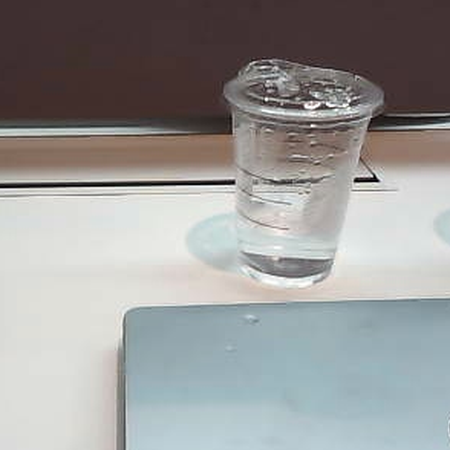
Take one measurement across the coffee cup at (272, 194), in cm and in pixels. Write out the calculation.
True size ≈ 14.0 cm
Edge pixels: (248, 274), (312, 67)
Size in the image = √((312 − 248)² + (274 − 67)²) = 217 px
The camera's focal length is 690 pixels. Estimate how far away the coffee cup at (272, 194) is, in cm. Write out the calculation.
Depth = focal length × true size ÷ size in the image = 690 × 14.0 ÷ 217 = 44.5 cm
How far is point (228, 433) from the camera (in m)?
0.306
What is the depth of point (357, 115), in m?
0.402
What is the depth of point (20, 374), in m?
0.375
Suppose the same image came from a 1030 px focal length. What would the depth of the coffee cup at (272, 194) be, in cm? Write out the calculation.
Depth = focal length × true size ÷ size in the image = 1030 × 14.0 ÷ 217 = 66.5 cm
